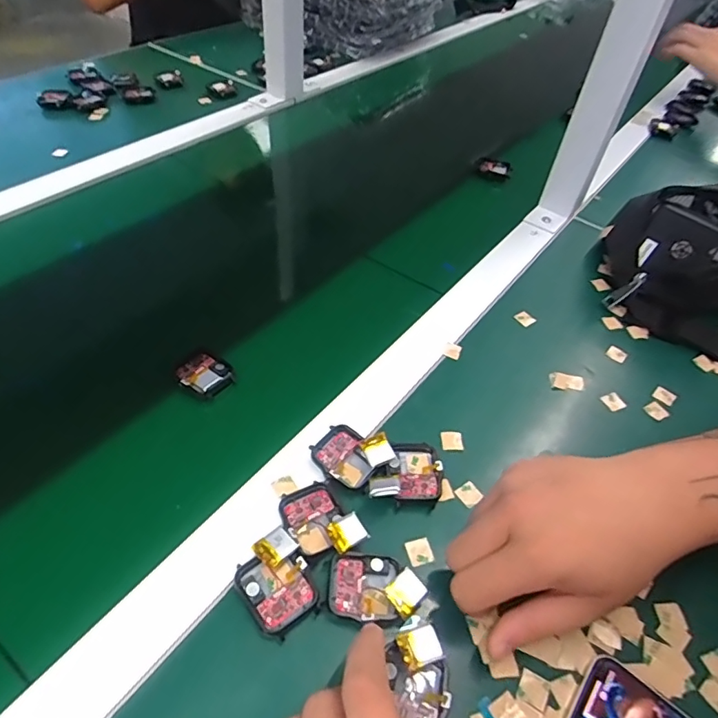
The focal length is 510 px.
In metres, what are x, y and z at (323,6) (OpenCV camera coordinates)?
(-0.062, -0.620, 0.895)

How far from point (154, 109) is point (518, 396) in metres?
0.657

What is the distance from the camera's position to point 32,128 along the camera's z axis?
65.6cm

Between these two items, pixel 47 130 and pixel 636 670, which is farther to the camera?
pixel 47 130

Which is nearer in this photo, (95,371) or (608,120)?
(608,120)

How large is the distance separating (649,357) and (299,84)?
62.3 cm

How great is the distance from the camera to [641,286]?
1.589ft

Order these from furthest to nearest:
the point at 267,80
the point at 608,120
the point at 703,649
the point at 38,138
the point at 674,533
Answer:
the point at 267,80 > the point at 38,138 > the point at 608,120 > the point at 703,649 > the point at 674,533

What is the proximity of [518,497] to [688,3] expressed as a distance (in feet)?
7.417

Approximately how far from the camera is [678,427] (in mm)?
409

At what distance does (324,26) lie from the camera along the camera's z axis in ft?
2.995

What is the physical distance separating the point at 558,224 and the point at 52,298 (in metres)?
0.863

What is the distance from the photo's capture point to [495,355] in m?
0.438

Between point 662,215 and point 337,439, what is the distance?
367 millimetres

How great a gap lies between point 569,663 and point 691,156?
829 mm

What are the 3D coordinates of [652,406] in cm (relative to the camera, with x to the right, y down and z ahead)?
(24.3, 3.9, 42.1)

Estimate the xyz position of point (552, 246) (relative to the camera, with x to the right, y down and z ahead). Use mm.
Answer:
(216, -125, 567)

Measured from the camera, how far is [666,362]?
0.465 m

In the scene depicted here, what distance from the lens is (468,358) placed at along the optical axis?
434mm

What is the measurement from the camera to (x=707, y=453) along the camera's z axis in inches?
11.65

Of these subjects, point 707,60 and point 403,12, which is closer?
point 707,60

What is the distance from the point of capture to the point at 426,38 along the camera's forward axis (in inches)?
41.64

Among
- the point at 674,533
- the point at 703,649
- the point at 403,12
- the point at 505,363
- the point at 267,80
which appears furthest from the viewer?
the point at 403,12
